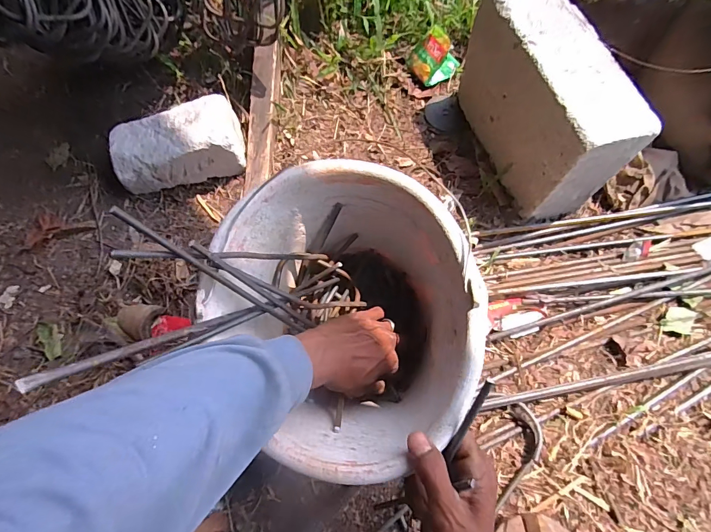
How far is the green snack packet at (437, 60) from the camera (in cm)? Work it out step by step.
Edges: (412, 73), (449, 38)
Real size ≈ 9.3 cm
Apparent size = √((449 - 412)² + (73 - 38)²) = 51 px
Focal length ≈ 380 px
Depth = focal length · real size / apparent size = 380 · 9.3 / 51 = 69.3 cm
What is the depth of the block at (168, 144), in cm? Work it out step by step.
Edges: (110, 158), (242, 131)
Real size ≈ 21.4 cm
Apparent size = √((242 - 110)² + (158 - 131)²) = 135 px
Depth = focal length · real size / apparent size = 380 · 21.4 / 135 = 60.2 cm
